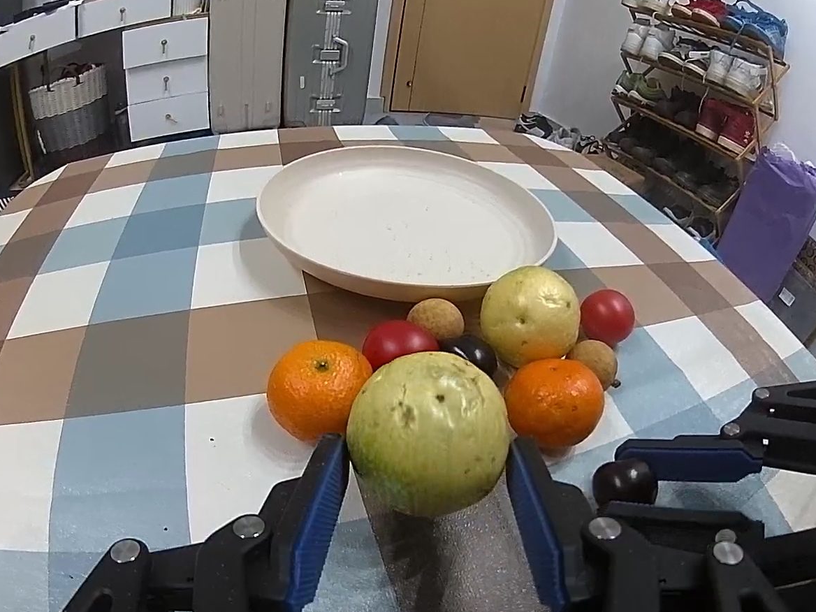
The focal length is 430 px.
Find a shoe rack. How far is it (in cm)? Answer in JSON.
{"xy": [762, 107], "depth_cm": 99.9}
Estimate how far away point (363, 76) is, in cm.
148.9
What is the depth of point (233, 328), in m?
0.202
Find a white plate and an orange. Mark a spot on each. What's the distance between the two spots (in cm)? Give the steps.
White plate: pixel (386, 221), depth ≈ 29.0 cm
Orange: pixel (316, 382), depth ≈ 14.6 cm
Offset across the image ≈ 9.4 cm
Depth offset = 29.0 - 14.6 = 14.4 cm
Total distance = √(offset across the image² + depth offset²) = √(9.4² + 14.4²) = 17.2 cm
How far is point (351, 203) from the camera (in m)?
0.303
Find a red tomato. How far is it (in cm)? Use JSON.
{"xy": [607, 313], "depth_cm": 22.0}
